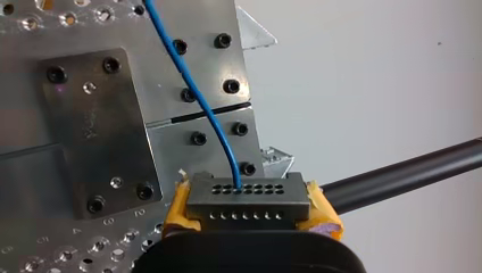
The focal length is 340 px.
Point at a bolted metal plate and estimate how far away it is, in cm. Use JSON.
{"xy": [98, 122], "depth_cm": 20.8}
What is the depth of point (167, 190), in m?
0.23
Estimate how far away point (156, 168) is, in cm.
22.6
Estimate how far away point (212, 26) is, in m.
0.22
